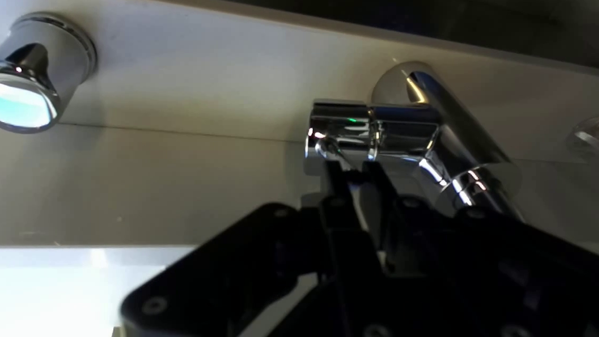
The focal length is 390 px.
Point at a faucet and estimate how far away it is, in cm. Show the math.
Position in the image: (415, 132)
Edges: (314, 103), (510, 161)
Span in the image = sqrt((510 - 314)**2 + (161 - 103)**2) = 204 px
Actual span ~ 11.4 cm
Depth = focal length * actual span / span in the image = 390 * 11.4 / 204 = 21.8 cm
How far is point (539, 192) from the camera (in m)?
0.356
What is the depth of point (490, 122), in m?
0.347
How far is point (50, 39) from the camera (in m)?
0.210
